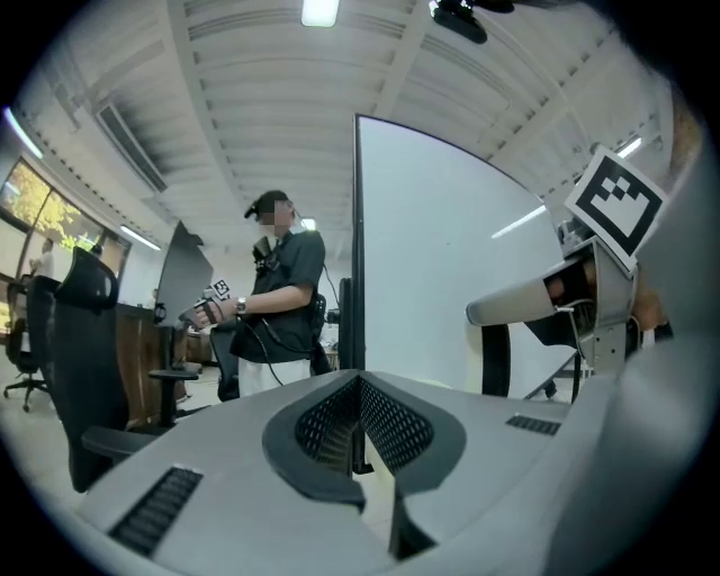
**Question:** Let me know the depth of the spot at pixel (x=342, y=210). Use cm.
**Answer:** 322 cm

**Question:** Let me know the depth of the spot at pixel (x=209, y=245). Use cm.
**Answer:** 347 cm

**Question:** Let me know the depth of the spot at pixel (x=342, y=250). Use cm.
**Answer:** 377 cm

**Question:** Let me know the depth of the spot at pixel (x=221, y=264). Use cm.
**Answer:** 346 cm

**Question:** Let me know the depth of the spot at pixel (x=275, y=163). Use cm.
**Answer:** 204 cm

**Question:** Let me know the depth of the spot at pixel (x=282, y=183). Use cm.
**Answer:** 245 cm

